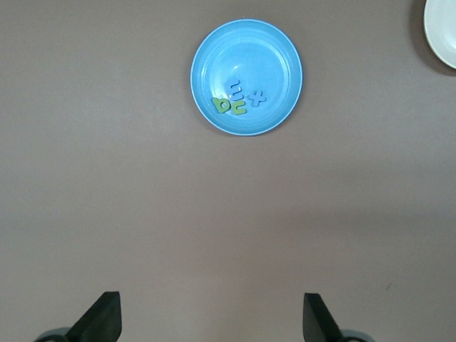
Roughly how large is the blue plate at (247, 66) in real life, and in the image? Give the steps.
Physical size ≈ 19.9 cm
Edges: (246, 19), (246, 134)
Size in the image = 134 − 19 = 115 px
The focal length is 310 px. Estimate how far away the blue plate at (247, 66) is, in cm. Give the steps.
Distance from the camera = focal length × physical size ÷ size in the image = 310 × 19.9 ÷ 115 = 53.6 cm
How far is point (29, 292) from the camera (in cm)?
67.7
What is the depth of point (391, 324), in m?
0.65
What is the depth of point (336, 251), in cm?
63.0
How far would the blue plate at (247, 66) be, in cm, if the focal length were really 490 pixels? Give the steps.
Distance from the camera = focal length × physical size ÷ size in the image = 490 × 19.9 ÷ 115 = 84.8 cm
